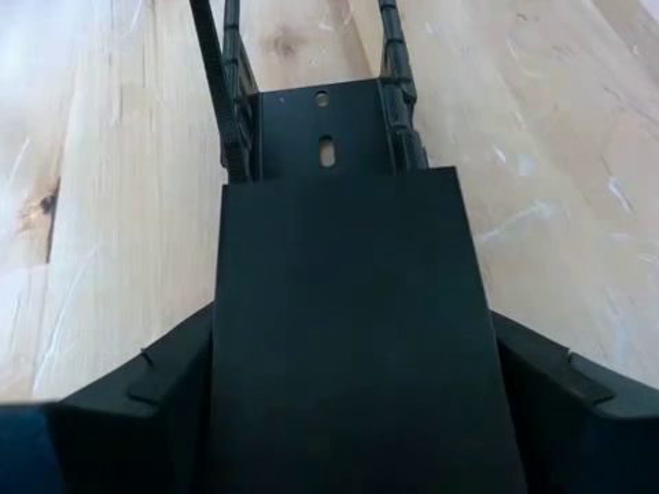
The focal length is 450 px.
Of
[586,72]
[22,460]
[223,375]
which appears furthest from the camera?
[586,72]

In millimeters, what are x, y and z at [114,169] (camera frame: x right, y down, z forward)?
(-86, -31, 173)

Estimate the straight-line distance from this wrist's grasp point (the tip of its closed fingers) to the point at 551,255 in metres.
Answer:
0.07

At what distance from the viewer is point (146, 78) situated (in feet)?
0.64

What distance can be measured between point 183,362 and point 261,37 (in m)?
0.17

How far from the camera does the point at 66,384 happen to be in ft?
0.44

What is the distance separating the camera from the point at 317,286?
3.26 inches

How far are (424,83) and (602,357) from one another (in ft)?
0.36

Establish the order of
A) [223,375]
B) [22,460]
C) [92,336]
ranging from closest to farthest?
[22,460], [223,375], [92,336]

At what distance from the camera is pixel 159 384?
0.206 ft

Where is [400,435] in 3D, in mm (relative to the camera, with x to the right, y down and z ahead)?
(11, 30, 71)

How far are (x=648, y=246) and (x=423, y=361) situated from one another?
9.4cm

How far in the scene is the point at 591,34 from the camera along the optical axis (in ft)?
0.55

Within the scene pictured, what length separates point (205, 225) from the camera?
0.15 metres

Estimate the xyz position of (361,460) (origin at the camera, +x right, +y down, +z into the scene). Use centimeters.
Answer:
(0.5, 3.3, 7.0)

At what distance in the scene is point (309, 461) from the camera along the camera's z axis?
0.07 meters

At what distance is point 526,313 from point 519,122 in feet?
0.22

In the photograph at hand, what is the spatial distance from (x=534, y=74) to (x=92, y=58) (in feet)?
0.64

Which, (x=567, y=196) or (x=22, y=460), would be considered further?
(x=567, y=196)

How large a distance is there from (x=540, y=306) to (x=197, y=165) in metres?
0.13

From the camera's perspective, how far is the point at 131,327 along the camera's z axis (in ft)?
0.46

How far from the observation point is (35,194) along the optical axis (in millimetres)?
173

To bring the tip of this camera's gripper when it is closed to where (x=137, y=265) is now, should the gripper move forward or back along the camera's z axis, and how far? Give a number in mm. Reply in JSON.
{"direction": "forward", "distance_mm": 41}

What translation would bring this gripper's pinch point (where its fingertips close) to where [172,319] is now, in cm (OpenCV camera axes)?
(-5.5, 0.5, 3.0)

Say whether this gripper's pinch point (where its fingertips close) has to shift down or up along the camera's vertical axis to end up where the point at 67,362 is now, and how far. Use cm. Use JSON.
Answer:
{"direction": "down", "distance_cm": 1.9}

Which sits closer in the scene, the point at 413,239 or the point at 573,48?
the point at 413,239

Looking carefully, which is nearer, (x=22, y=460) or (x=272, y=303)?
(x=22, y=460)
